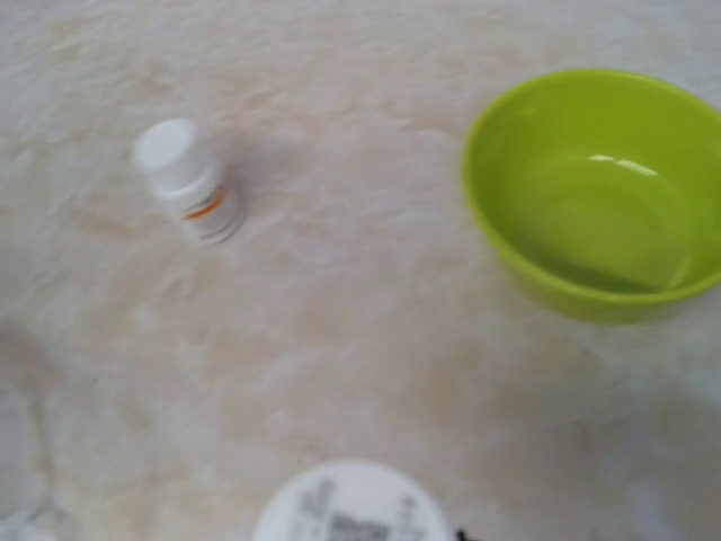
Set the gripper width for the small white bottle @ (181, 169): how wide is it?
=> 32 mm
How far is the bowl @ (592, 166) from where the picture was taken?
=> 246 mm
What is the longest measurement of the small white bottle @ (181, 169)?
=> 64 mm
